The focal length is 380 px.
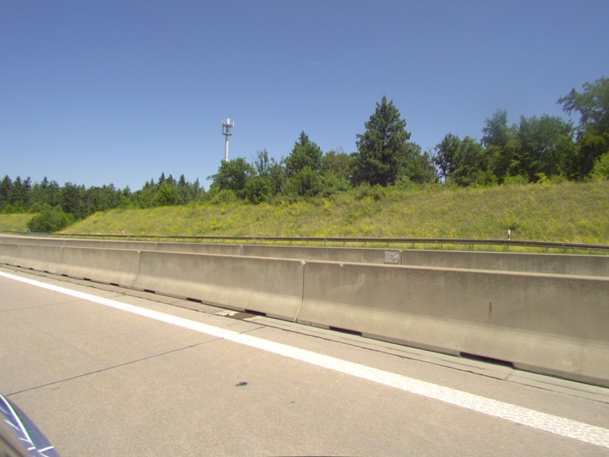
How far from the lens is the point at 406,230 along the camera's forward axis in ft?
104

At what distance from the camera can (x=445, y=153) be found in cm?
7692

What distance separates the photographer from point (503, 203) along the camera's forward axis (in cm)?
3006

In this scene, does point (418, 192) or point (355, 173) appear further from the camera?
point (355, 173)

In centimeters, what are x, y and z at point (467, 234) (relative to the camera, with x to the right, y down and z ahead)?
(1220, 42, 2801)

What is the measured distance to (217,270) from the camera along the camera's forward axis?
7985mm

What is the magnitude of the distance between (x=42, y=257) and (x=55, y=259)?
1.67 metres

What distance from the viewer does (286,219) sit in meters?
45.2

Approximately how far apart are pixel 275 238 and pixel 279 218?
4907mm

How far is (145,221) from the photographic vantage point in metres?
67.6

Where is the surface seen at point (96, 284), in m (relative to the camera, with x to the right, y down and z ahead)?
(-6.13, 1.62, 11.44)

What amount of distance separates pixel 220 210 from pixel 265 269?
53.4 m

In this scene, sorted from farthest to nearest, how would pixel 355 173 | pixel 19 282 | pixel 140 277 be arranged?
pixel 355 173
pixel 19 282
pixel 140 277

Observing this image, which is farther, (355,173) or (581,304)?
(355,173)

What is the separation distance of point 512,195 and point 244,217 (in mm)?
32440

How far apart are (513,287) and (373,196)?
119 ft

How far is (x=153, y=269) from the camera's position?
9705mm

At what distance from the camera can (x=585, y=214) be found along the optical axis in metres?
25.1

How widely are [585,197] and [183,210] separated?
182 feet

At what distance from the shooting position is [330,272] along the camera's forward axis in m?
5.99

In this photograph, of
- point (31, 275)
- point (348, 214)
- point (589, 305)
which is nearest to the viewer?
point (589, 305)

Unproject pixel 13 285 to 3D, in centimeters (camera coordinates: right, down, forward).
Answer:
(-860, 164, 1153)

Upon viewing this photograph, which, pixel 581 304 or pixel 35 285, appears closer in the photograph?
pixel 581 304
